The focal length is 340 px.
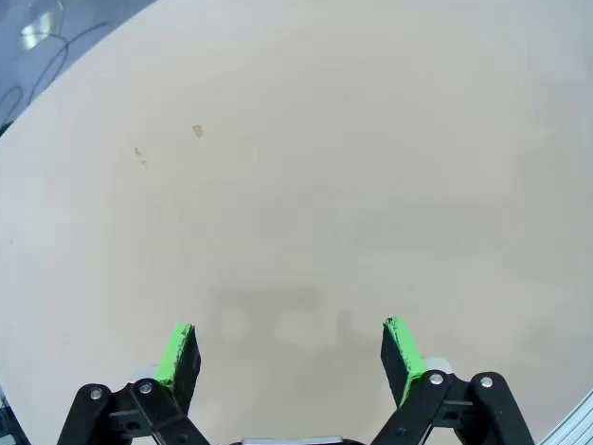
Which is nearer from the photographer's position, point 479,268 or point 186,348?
point 186,348

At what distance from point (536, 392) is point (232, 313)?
0.878ft

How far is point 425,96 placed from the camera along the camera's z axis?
0.825ft

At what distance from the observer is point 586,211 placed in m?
0.23

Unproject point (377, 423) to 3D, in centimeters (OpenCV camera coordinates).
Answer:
(6.3, 15.6, 23.2)

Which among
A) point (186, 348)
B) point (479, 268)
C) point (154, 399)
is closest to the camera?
point (154, 399)

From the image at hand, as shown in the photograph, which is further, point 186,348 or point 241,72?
point 241,72

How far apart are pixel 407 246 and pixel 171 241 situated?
181 millimetres

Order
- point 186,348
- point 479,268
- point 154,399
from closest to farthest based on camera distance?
point 154,399
point 186,348
point 479,268

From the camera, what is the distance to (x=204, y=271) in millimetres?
256

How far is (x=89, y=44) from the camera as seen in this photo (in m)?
1.30

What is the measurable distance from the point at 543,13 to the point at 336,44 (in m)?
0.23

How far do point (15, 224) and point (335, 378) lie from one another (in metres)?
0.35

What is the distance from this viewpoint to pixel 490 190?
9.41 inches

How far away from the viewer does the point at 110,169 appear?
0.27 m

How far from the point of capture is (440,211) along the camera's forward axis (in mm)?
242

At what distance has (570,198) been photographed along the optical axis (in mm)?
229

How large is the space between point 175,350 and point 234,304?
13.6 centimetres

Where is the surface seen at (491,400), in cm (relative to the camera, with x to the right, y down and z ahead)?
(5.8, 5.2, 8.1)

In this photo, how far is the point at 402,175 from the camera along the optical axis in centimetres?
24.8

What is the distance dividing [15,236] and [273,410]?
312mm

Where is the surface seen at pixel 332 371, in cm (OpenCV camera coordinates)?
(2.7, 11.0, 23.8)
